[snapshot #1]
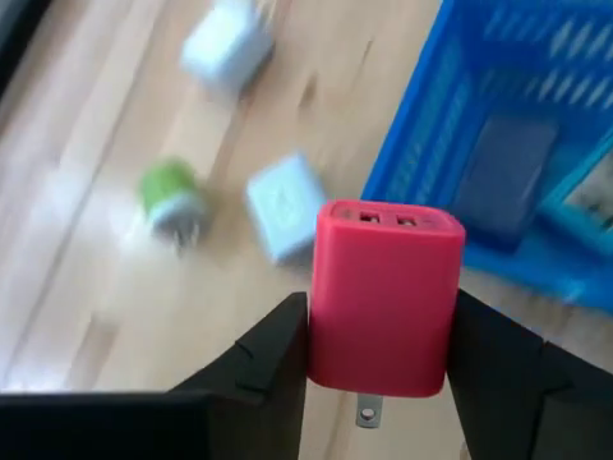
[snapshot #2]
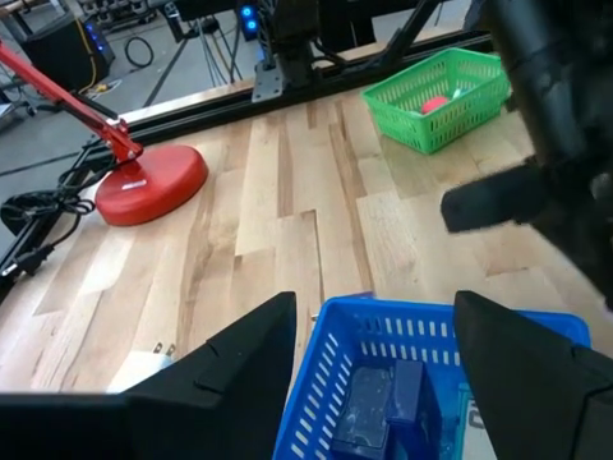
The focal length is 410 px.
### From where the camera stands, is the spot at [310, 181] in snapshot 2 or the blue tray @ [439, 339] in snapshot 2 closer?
The blue tray @ [439, 339] in snapshot 2.

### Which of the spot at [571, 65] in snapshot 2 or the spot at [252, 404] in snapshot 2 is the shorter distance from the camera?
The spot at [252, 404] in snapshot 2.

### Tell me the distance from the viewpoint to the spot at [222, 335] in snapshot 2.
Roughly 8.0 cm.

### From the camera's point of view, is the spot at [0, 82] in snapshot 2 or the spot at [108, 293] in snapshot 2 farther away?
The spot at [0, 82] in snapshot 2.

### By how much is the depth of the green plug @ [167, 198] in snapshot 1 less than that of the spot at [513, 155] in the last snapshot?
19.3 cm.

